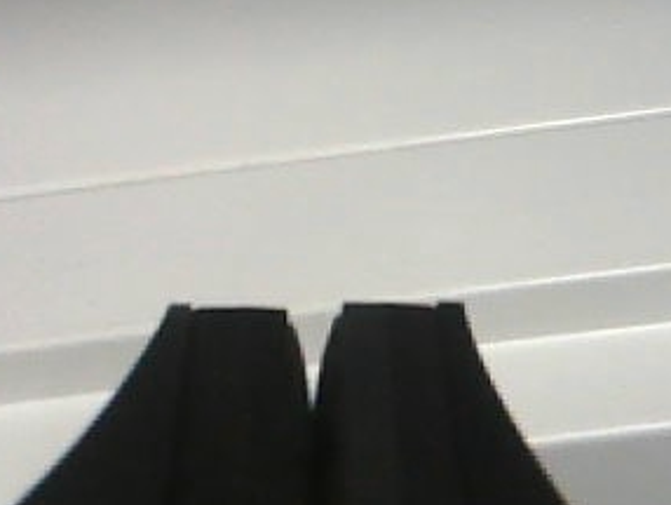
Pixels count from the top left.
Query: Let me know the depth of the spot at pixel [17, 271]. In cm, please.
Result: Approx. 21 cm
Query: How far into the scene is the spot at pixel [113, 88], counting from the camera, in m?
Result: Approx. 0.28 m
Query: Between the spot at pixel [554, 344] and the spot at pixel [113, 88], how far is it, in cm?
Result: Approx. 14 cm
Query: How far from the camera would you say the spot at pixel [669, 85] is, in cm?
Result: Approx. 24 cm
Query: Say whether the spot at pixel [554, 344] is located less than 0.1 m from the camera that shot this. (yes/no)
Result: No
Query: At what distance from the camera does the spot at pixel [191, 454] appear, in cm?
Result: Approx. 9 cm
